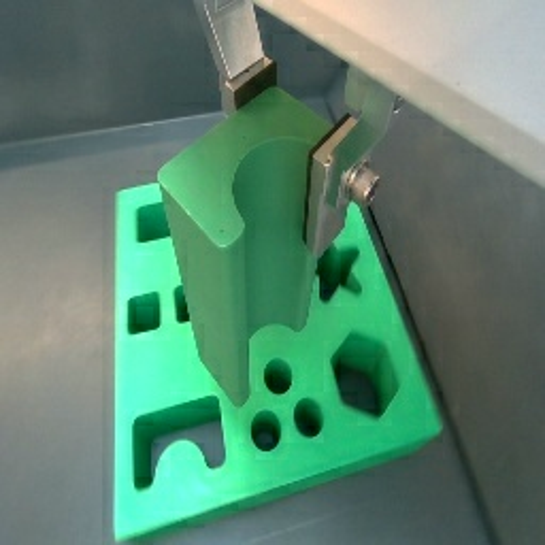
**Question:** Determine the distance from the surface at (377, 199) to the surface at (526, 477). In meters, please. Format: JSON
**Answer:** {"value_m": 0.232}

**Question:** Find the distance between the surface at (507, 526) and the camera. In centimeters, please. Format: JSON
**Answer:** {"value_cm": 24.2}

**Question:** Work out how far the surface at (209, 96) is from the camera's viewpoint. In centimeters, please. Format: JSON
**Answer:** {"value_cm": 44.1}

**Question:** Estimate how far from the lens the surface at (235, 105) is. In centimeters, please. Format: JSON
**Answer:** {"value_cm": 12.4}

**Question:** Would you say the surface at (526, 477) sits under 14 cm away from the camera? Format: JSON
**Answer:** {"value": false}

